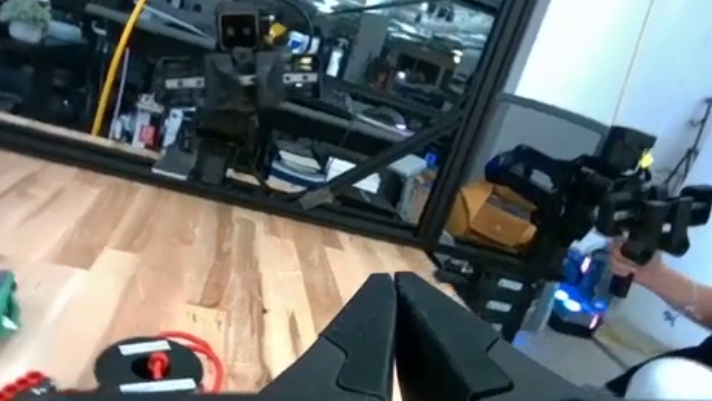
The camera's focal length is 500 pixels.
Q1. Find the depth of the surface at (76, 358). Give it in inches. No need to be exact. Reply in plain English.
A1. The distance between the lens and the surface at (76, 358) is 14 inches.

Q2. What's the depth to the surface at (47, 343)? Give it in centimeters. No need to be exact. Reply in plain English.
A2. The surface at (47, 343) sits 35 centimeters from the camera.

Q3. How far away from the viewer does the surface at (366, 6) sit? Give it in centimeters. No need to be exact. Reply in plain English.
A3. Seen from the camera, the surface at (366, 6) lies at a depth of 337 centimeters.

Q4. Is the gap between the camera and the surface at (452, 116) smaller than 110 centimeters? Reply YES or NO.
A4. YES.

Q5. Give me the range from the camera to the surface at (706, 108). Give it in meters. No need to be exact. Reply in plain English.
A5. The camera is separated from the surface at (706, 108) by 2.72 meters.

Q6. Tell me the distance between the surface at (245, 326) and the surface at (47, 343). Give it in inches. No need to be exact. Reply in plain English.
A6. The surface at (245, 326) and the surface at (47, 343) are 6 inches apart.

